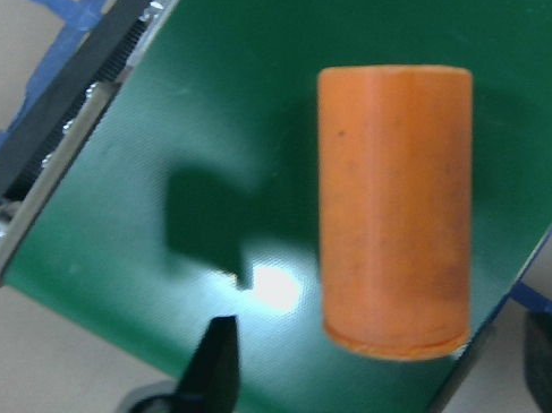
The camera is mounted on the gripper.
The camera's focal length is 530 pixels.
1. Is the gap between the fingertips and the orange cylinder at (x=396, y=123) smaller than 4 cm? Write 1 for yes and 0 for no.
0
